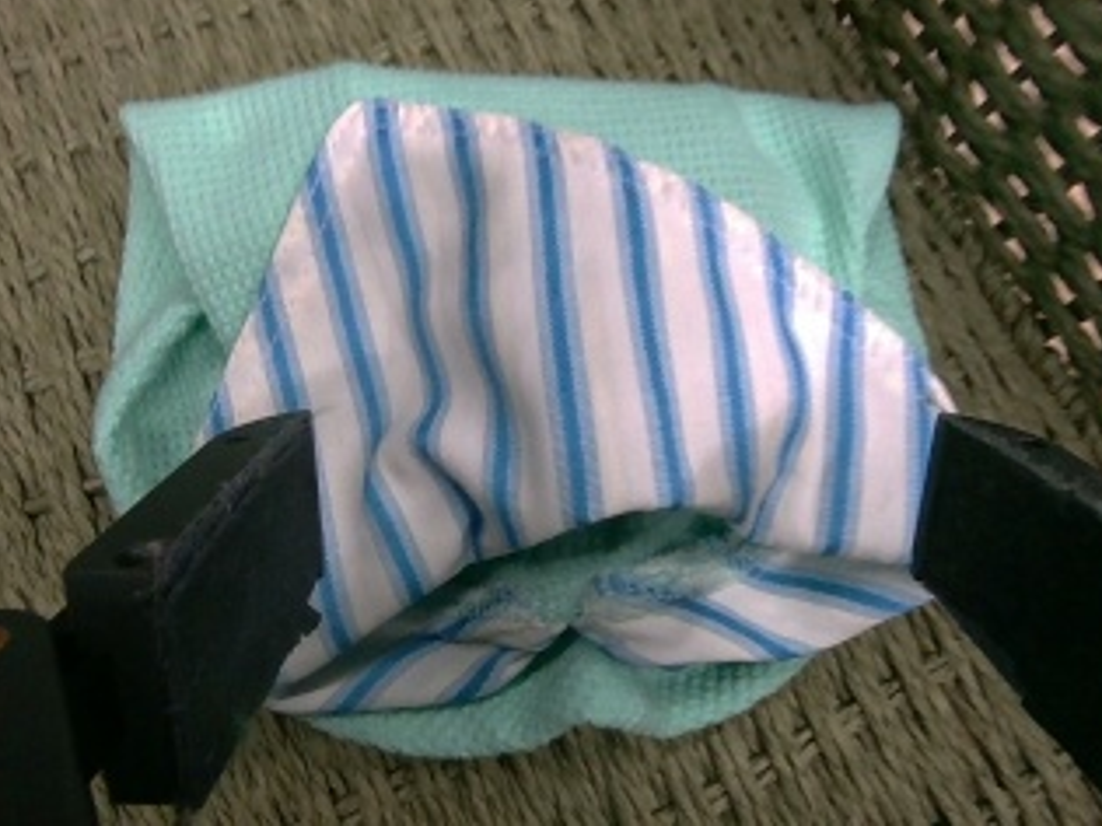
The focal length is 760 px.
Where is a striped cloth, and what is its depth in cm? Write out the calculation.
Location: (564, 355)
Opposite edges: (203, 430), (897, 337)
Apparent size = sqrt((897 - 203)^2 + (430 - 337)^2) = 700 px
True size ≈ 12.0 cm
Depth = focal length * true size / apparent size = 760 * 12.0 / 700 = 13.0 cm
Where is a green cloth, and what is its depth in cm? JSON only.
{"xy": [792, 155], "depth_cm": 15.4}
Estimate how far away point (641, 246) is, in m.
0.13
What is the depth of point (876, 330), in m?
0.13
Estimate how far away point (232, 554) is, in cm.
7.5
